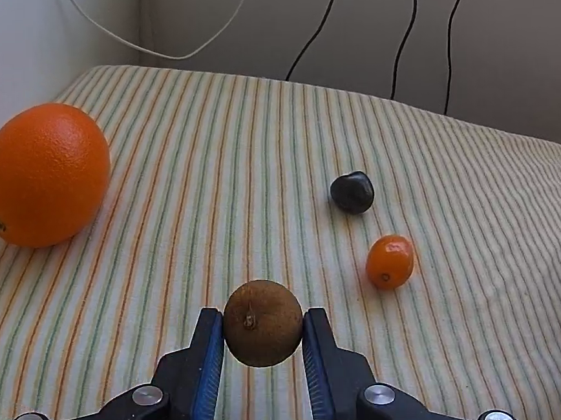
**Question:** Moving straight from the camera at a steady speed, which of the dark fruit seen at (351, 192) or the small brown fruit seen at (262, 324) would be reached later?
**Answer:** The dark fruit

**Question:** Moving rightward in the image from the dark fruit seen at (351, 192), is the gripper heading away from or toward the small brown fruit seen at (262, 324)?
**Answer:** Away from

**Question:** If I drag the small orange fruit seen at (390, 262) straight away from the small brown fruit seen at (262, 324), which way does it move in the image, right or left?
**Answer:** Right

